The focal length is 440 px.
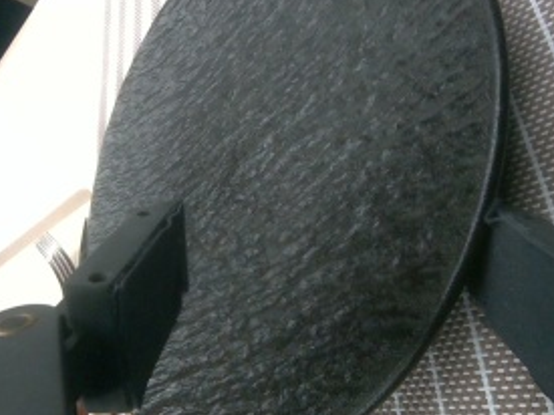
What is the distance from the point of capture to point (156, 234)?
0.088 m

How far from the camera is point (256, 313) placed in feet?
0.495

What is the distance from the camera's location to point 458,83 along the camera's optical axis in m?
0.102

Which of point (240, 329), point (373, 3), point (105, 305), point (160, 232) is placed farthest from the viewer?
point (240, 329)

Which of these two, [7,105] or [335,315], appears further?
[7,105]

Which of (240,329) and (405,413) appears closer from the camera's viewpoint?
(405,413)

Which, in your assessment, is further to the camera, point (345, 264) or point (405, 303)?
point (345, 264)

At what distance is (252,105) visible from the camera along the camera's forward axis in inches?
7.01

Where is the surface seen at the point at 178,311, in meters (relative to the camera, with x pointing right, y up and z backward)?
(-0.022, -0.023, -0.099)

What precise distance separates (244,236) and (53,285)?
21.1 centimetres

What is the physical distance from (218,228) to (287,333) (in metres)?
0.059

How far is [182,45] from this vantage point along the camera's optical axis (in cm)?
21.6

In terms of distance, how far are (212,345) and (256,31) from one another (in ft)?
0.416

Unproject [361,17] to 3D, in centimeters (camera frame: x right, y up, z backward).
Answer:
(2.7, 6.0, -13.6)

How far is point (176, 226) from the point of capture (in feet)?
0.324

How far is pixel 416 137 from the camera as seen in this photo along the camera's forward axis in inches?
4.43

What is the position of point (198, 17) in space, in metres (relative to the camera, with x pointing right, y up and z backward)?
(-0.038, 0.092, -0.209)

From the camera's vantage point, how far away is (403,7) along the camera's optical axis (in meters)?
0.121

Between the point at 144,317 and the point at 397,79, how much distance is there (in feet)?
0.297

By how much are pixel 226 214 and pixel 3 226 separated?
0.369m

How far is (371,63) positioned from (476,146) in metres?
0.050

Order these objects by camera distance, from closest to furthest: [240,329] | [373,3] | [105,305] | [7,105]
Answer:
[105,305] → [373,3] → [240,329] → [7,105]

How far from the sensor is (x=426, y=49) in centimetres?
11.3
